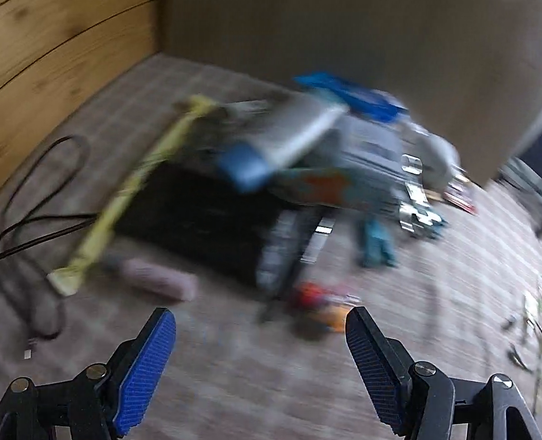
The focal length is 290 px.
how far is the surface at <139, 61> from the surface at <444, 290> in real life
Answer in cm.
50 cm
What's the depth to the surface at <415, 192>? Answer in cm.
27 cm
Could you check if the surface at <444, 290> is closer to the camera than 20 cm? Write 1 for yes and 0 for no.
0
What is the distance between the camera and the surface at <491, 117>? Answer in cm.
29 cm
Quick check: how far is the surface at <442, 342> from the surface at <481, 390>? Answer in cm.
19 cm
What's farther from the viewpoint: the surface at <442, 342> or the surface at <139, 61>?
the surface at <139, 61>
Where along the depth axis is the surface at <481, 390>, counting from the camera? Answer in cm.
6 cm
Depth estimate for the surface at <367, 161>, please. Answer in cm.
23 cm
